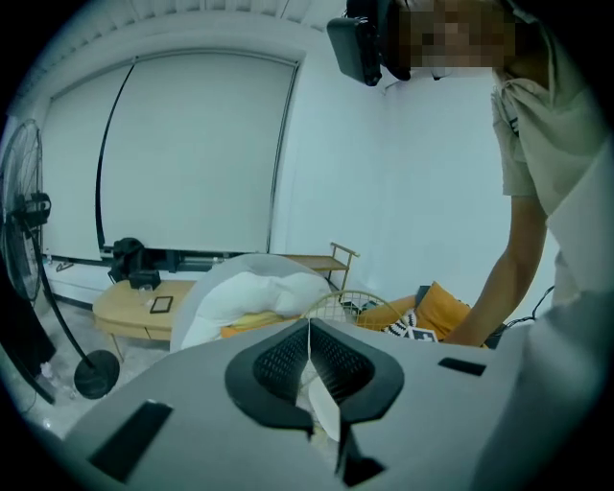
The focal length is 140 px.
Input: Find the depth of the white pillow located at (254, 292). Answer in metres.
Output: 0.537 metres.
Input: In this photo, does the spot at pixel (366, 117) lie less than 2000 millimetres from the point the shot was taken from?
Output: Yes.
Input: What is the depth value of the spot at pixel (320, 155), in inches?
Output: 45.6 inches, roughly.
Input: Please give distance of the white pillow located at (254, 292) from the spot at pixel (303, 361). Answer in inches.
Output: Close to 19.8 inches.
